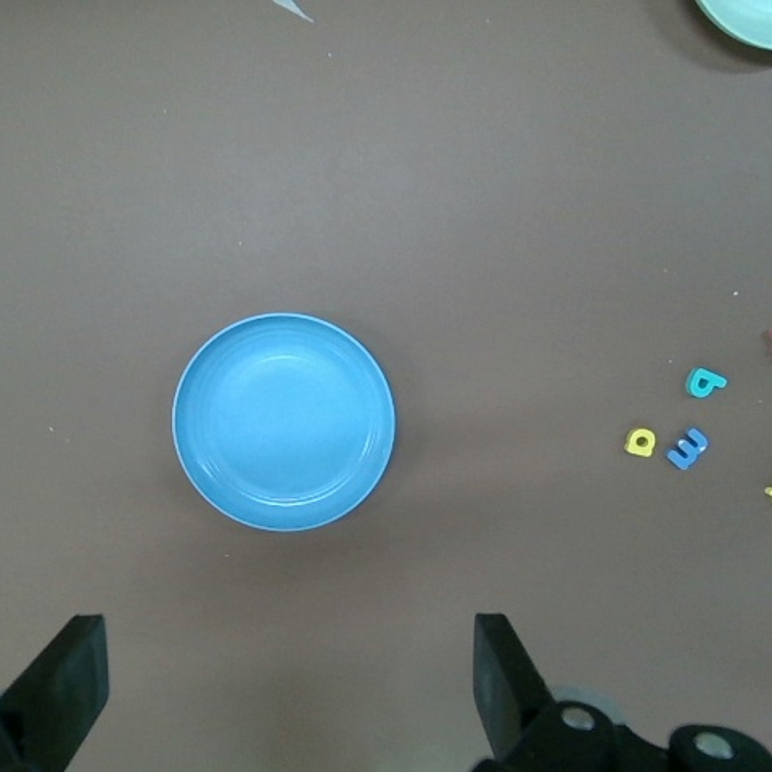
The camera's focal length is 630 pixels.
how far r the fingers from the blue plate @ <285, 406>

Estimated at 41.1 cm.

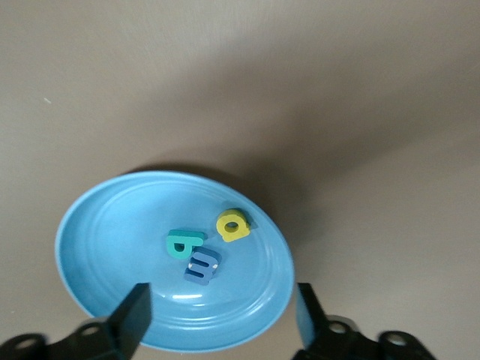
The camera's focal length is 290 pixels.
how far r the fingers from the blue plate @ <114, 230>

Estimated at 13.1 cm.

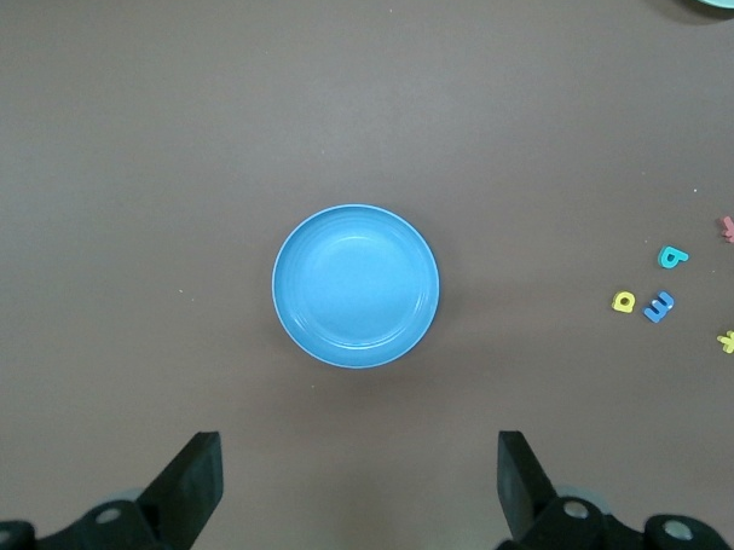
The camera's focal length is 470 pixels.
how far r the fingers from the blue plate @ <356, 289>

Estimated at 41.2 cm.

